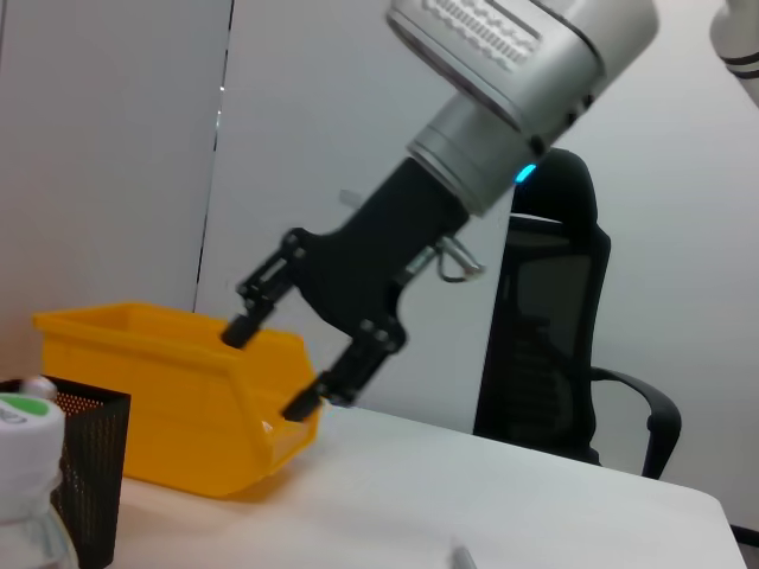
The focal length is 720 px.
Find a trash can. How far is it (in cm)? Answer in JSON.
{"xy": [166, 404], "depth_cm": 57.1}
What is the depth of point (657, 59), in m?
2.449
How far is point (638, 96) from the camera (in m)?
2.475
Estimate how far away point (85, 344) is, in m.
0.580
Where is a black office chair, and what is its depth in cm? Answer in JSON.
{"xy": [557, 344], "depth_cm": 190.1}
